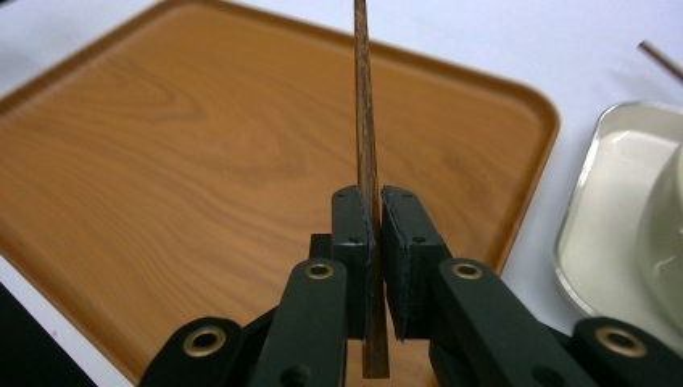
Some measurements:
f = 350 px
**Question:** How far does the surface at x=211, y=184 lie from the point of view of this shot?
**Answer:** 22.2 cm

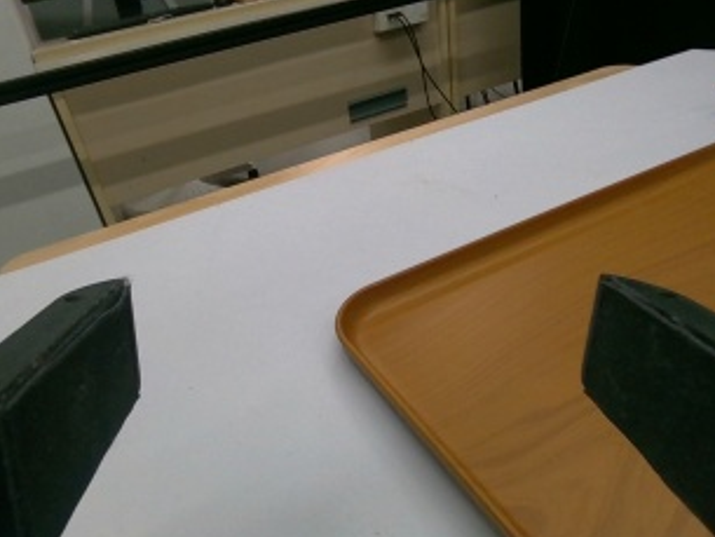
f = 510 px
**Question:** How far does the surface at x=634, y=470 lie from the point of view of this shot?
**Answer:** 17.4 cm

